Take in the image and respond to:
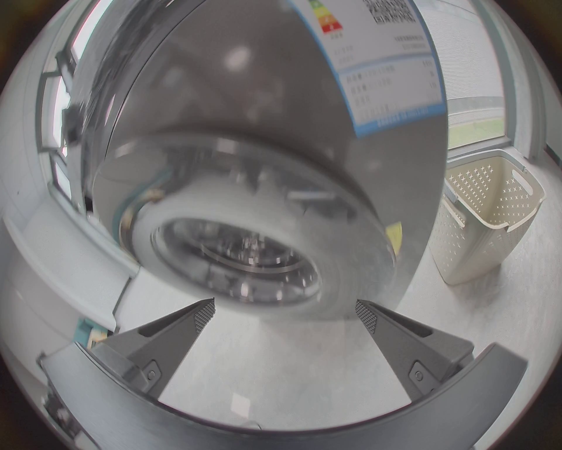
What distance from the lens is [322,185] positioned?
0.11 m

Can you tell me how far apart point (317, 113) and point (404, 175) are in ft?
0.25

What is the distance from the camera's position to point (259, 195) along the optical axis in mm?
126

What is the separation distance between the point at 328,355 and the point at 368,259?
1.645 feet

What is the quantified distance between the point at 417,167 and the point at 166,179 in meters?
0.21

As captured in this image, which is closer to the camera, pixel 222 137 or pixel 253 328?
pixel 222 137

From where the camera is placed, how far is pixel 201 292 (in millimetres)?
346

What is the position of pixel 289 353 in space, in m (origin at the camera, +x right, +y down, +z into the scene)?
(0.034, 0.514, 0.496)

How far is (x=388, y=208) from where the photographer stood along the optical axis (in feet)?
0.37

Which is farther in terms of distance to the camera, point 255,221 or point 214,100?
point 255,221

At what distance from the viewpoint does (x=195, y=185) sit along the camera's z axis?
0.13m

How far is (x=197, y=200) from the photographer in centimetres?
13.9

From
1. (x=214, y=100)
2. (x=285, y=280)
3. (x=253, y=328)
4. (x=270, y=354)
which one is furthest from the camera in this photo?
(x=253, y=328)

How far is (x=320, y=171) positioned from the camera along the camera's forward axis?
0.10 meters

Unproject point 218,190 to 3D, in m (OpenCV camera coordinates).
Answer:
(-0.055, -0.030, 0.128)

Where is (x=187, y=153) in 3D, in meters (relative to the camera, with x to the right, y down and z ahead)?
(-0.073, -0.055, 0.101)

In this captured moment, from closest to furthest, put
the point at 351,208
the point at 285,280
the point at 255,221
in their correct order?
1. the point at 351,208
2. the point at 255,221
3. the point at 285,280

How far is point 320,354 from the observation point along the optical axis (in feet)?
1.46

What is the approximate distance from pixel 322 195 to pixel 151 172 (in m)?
0.16

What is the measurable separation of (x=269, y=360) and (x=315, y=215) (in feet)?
2.27

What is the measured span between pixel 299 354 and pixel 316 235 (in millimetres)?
586

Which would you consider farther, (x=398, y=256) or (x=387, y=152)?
(x=398, y=256)

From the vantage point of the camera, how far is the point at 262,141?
90 mm
